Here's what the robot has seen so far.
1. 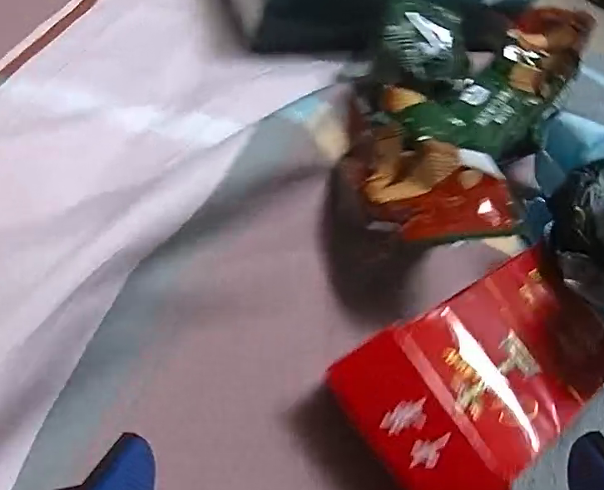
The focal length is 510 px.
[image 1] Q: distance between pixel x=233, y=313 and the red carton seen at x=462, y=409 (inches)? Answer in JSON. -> {"answer_in": 3}
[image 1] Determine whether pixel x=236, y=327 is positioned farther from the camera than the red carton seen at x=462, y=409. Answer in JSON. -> {"answer": true}
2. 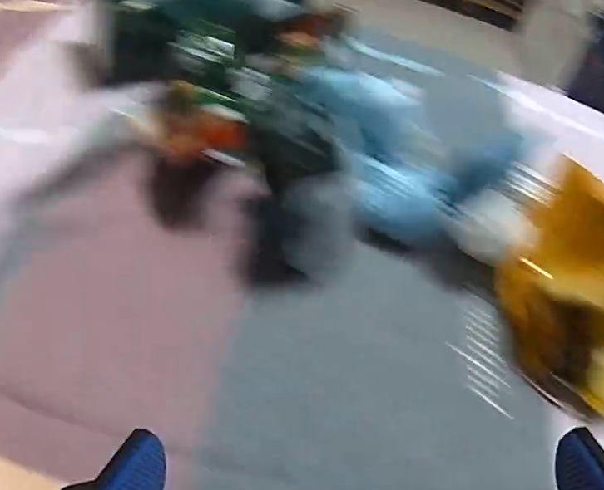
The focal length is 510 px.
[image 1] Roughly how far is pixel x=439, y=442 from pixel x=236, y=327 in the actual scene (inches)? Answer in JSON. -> {"answer_in": 3}
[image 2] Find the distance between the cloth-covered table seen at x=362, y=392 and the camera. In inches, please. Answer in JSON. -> {"answer_in": 8}
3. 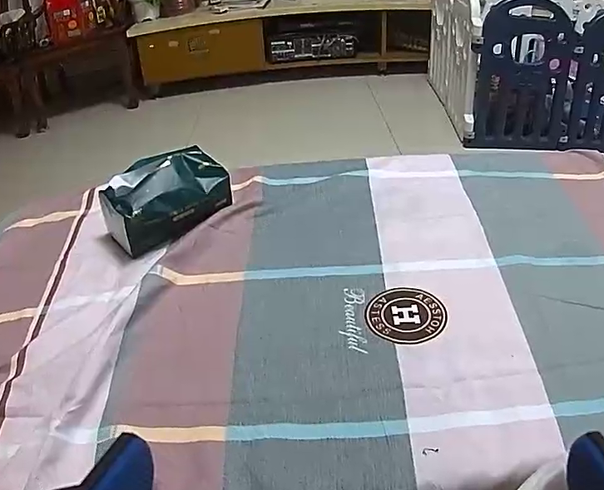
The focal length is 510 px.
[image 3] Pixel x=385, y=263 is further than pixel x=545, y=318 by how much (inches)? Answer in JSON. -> {"answer_in": 4}
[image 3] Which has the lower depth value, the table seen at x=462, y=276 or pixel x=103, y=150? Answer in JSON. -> {"answer": "table seen at x=462, y=276"}
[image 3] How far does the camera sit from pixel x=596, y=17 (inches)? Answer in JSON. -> {"answer_in": 57}
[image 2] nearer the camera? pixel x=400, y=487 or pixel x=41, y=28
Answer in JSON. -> {"answer": "pixel x=400, y=487"}
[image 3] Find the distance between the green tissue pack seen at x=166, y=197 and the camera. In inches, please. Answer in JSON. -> {"answer_in": 25}
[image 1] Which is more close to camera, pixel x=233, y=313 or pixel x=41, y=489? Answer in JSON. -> {"answer": "pixel x=41, y=489"}
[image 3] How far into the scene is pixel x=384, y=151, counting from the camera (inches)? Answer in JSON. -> {"answer_in": 73}
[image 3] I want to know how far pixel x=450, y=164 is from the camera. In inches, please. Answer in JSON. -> {"answer_in": 30}
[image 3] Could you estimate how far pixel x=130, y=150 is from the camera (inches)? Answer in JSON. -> {"answer_in": 82}
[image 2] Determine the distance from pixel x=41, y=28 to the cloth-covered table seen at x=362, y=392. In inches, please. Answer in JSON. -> {"answer_in": 16}
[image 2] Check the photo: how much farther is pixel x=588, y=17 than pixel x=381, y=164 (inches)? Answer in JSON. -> {"answer_in": 39}
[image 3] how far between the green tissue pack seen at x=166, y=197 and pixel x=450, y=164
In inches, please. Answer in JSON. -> {"answer_in": 17}
